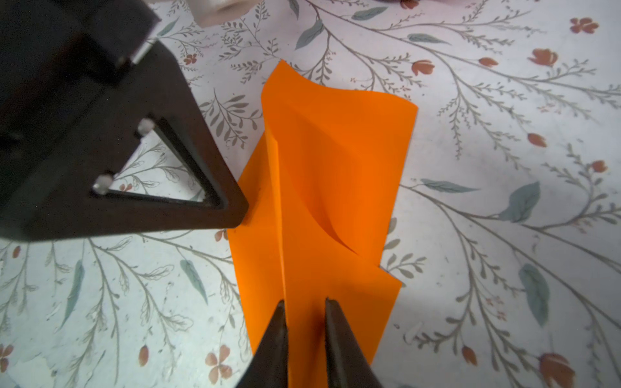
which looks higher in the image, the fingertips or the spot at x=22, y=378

the fingertips

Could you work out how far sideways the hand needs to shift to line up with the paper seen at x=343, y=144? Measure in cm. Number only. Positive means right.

2.3

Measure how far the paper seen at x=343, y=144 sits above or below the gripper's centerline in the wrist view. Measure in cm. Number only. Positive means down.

-5.0

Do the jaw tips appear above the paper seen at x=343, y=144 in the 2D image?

no

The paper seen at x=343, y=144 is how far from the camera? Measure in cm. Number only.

13.5

